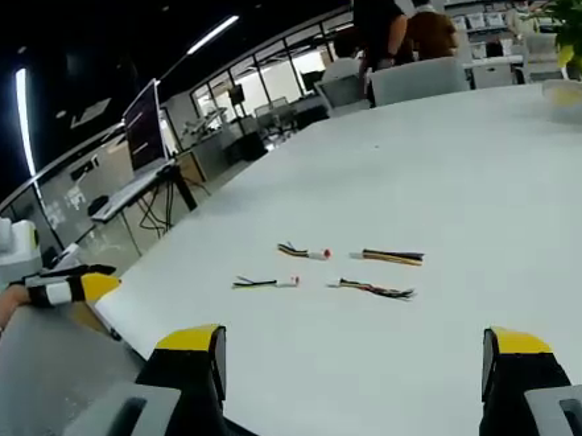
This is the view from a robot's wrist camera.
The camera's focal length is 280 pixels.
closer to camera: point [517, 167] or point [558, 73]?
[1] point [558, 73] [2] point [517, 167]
[2] point [517, 167]

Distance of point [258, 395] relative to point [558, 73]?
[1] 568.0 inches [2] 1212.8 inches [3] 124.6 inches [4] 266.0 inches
[3] 124.6 inches

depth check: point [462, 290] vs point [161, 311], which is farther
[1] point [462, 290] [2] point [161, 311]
[2] point [161, 311]

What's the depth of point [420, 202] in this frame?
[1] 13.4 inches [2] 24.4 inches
[1] 13.4 inches

